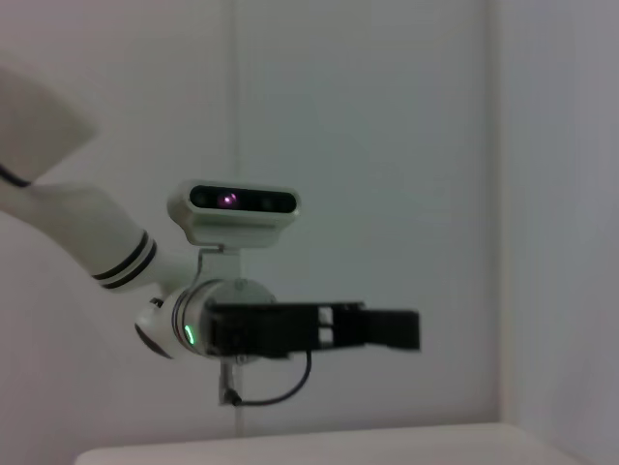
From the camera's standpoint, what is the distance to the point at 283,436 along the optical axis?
2.579 feet

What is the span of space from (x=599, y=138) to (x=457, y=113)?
0.213m

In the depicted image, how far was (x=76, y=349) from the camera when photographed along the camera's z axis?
735 millimetres

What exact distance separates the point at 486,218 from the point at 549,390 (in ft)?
0.805

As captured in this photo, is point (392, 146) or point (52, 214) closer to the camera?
point (52, 214)

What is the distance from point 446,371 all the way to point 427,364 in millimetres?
30

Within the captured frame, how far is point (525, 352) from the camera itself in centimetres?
78.7

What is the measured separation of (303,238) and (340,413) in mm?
247

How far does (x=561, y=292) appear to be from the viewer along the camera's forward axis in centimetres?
71.4

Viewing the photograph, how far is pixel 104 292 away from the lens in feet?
2.409

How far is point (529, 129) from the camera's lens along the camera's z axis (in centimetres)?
78.3

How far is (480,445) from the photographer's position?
29.15 inches

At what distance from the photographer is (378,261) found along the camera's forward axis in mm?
810

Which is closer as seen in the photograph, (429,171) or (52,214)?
(52,214)

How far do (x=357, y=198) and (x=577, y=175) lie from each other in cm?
27.2

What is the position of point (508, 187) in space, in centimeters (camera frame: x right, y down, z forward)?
(27.1, -6.6, 82.9)

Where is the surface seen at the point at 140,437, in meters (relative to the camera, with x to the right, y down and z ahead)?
(-0.225, 0.260, 0.758)

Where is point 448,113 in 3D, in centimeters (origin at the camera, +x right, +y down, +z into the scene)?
(18.4, -16.8, 82.0)

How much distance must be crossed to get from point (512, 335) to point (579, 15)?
41.8cm

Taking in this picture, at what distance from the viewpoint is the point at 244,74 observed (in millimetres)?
755
